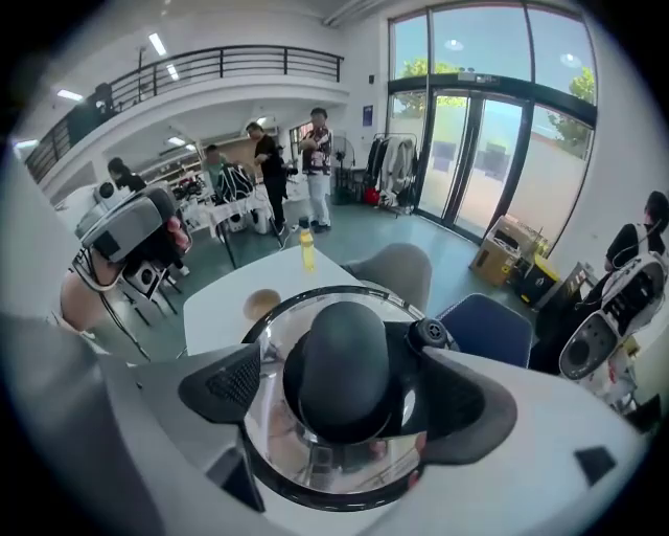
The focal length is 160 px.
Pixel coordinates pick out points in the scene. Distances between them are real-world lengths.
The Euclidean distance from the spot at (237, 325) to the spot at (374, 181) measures five hundred twenty-five centimetres.
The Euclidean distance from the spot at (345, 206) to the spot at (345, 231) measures one hundred sixty-nine centimetres.
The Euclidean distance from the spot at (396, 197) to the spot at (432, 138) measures one hundred eighty-five centimetres.
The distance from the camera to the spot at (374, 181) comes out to four hundred forty-nine centimetres.
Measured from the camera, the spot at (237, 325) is fifty-six centimetres away.
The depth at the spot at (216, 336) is fifty-two centimetres.
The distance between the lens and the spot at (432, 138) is two hundred eighty-seven centimetres.
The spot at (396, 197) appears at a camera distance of four hundred twelve centimetres.
